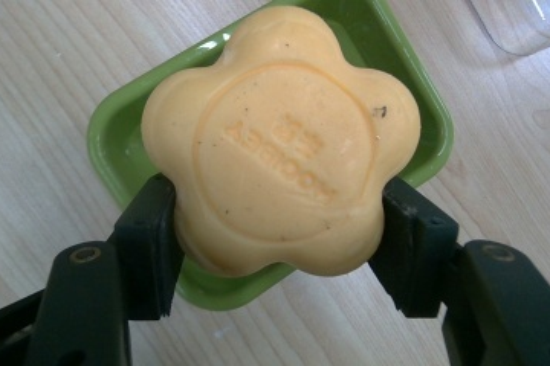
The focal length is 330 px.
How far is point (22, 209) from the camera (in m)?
0.146
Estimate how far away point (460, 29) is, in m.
0.169
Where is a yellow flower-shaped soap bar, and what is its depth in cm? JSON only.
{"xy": [281, 127], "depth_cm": 6.9}
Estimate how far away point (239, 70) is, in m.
0.070
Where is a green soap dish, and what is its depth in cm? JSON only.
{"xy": [359, 19], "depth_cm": 12.0}
